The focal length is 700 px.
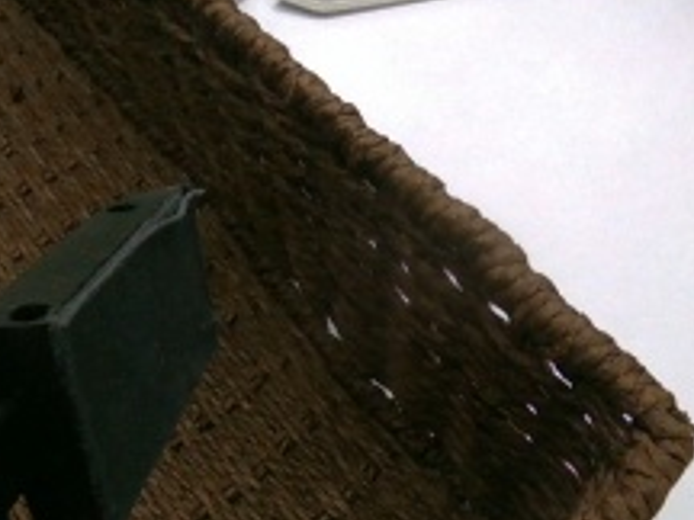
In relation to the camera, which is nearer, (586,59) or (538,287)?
(538,287)

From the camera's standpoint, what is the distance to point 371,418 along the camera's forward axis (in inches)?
9.28

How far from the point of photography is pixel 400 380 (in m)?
0.21

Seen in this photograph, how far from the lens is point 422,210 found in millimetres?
141

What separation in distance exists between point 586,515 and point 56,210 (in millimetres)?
246

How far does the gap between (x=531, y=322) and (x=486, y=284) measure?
12mm

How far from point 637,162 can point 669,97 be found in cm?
5.1

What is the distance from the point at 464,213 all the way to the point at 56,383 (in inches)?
3.28

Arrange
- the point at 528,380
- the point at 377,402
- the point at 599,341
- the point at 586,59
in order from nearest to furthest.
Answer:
the point at 599,341, the point at 528,380, the point at 377,402, the point at 586,59

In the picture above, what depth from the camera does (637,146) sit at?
312mm

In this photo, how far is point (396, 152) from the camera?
0.480ft

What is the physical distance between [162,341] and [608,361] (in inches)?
2.92

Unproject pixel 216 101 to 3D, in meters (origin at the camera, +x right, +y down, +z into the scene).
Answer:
(-0.037, -0.046, 0.210)

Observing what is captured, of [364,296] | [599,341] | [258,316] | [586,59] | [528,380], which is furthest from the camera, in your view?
[586,59]

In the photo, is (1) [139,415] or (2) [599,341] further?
(2) [599,341]

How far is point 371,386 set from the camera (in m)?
0.23

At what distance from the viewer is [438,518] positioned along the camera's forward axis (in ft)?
0.71

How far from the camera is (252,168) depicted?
217 mm

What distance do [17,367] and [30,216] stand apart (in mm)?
233

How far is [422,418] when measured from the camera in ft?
0.70

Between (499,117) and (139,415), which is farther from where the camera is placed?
(499,117)

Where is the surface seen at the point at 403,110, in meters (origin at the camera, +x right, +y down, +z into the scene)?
(0.027, -0.069, 0.325)

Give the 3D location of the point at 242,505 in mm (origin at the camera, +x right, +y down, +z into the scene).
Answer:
(-32, 77, 220)
